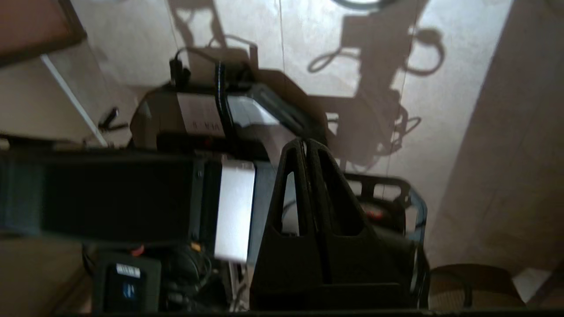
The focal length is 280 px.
At what distance from the camera does point <21, 260> appear, in metres? Roughly is fine. Digits only.
Answer: 0.79
What's the range from the camera to point <510, 130>, in metres? Roughly is fine. Digits only.
Answer: 0.71
Compare point <358, 153> with point <120, 295>: which one is closer to the camera?
Answer: point <120, 295>
How far apart, point to point, are point <229, 50> and point <358, 153>, in metres? Roughly is fine. Digits only.
Answer: 0.48
